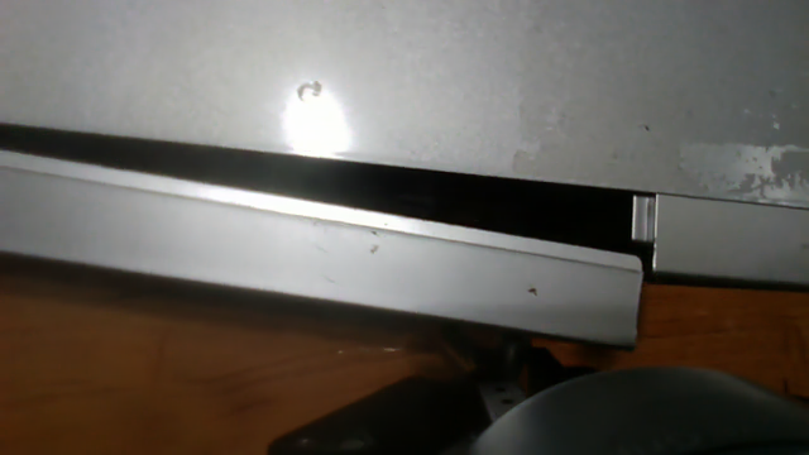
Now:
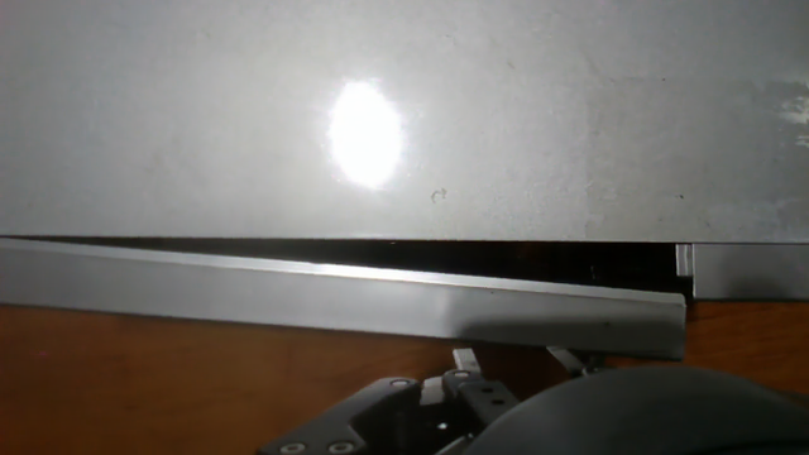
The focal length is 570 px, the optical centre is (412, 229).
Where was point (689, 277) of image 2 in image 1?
[648, 242]
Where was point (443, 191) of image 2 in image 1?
[317, 87]
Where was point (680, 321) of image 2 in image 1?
[634, 297]
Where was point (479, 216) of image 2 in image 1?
[367, 129]
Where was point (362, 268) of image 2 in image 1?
[186, 188]
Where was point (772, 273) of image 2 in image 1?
[759, 244]
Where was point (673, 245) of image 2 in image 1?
[629, 197]
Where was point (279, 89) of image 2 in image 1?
out of view
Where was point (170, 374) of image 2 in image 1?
[6, 361]
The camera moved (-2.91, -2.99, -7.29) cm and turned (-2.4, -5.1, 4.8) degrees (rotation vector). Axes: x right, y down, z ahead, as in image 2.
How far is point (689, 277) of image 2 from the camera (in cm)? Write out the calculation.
Same point in image 1: (648, 242)
Lens distortion: small
With the camera's turn undone = (648, 242) rotated by (2.4, 5.1, -4.8) degrees = (709, 195)
Disparity in y = 195 - 277 = -82 px
Pixels from centre = 195 - 229 = -34 px
Depth = (focal length * move down - pixels from centre * move ahead) / disparity = (570 * (-2.99) - (-34) * (-7.29)) / (-82) = (-1704.3 - 247.86) / (-82) = -1952.16 / (-82) = 23.8 cm
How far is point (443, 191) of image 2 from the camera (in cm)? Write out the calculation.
Same point in image 1: (317, 87)
Lens distortion: small
With the camera's turn undone = (317, 87) rotated by (2.4, 5.1, -4.8) degrees = (355, 70)
Disparity in y = 70 - 191 = -121 px
Pixels from centre = 70 - 229 = -159 px
Depth = (focal length * move down - pixels from centre * move ahead) / disparity = (570 * (-2.99) - (-159) * (-7.29)) / (-121) = (-1704.3 - 1159.11) / (-121) = -2863.41 / (-121) = 23.7 cm
